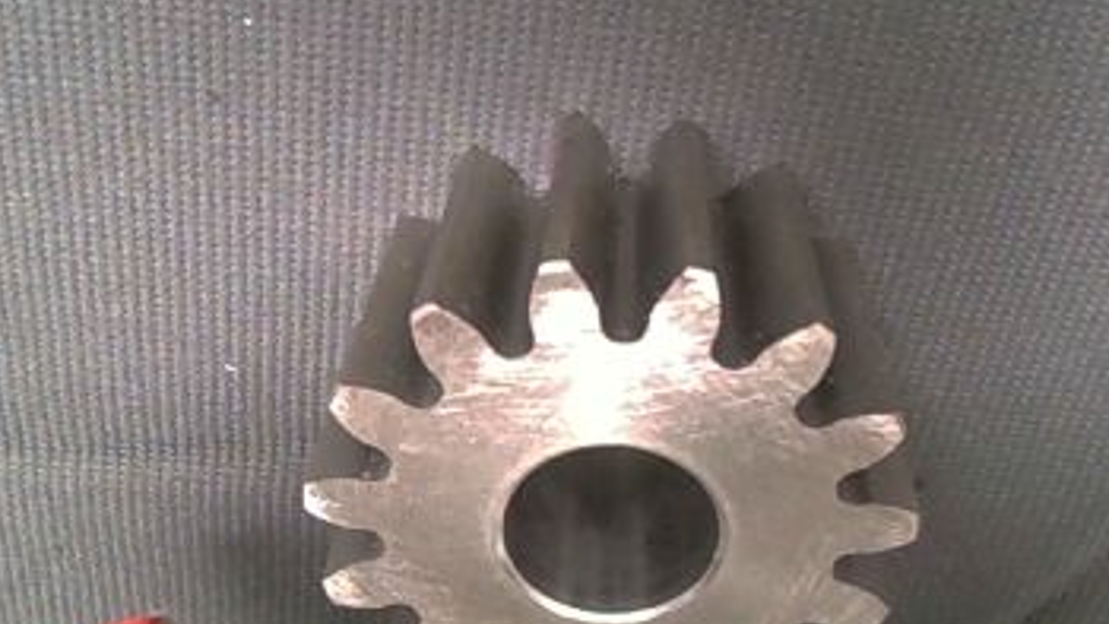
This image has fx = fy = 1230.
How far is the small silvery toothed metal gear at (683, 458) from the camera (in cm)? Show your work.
Real size ≈ 3.9 cm
Edges: (356, 336), (905, 542)
Apparent size = √((905 - 356)² + (542 - 336)²) = 586 px
Distance from the camera = focal length × real size / apparent size = 1230 × 3.9 / 586 = 8.2 cm
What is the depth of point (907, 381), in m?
0.104
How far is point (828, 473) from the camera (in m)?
0.079
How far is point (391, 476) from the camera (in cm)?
7.9
